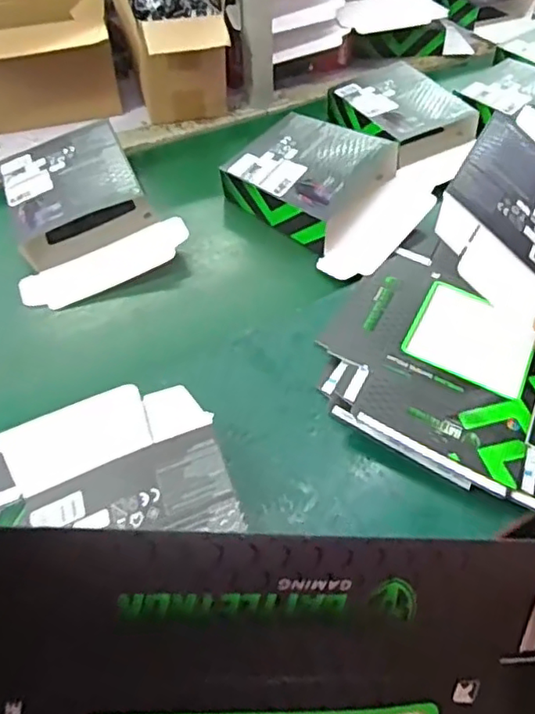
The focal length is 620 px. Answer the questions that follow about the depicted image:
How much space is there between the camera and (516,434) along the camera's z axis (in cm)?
60.6

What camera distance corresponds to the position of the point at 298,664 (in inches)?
8.40

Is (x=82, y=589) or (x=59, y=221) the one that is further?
(x=59, y=221)

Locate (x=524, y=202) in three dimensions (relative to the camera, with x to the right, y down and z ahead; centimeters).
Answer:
(28.8, -17.3, 65.9)

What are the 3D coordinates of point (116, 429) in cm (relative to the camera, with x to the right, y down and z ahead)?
(-12.8, 5.6, 55.3)

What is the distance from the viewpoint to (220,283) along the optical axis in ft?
2.52

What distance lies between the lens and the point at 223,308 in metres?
0.73

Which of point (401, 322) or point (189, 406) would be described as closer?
point (189, 406)

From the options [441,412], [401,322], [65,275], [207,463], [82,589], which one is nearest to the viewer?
[82,589]

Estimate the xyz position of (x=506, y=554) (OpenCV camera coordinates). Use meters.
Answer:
(0.077, 0.061, 0.211)

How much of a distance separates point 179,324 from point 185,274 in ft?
0.29

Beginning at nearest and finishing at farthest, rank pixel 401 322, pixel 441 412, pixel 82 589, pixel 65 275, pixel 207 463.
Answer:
pixel 82 589 → pixel 207 463 → pixel 441 412 → pixel 401 322 → pixel 65 275

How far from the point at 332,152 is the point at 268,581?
0.69 metres

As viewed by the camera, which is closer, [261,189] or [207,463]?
[207,463]

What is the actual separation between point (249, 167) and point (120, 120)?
0.30 m

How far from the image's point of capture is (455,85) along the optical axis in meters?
0.97

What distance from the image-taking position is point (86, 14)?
0.93 metres

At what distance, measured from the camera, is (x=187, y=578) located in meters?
0.19

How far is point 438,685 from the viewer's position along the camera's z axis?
233mm

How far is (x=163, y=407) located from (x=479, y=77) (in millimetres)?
818

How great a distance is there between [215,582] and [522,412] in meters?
0.51

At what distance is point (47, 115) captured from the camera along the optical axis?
952mm

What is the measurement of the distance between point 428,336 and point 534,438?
14.6 cm
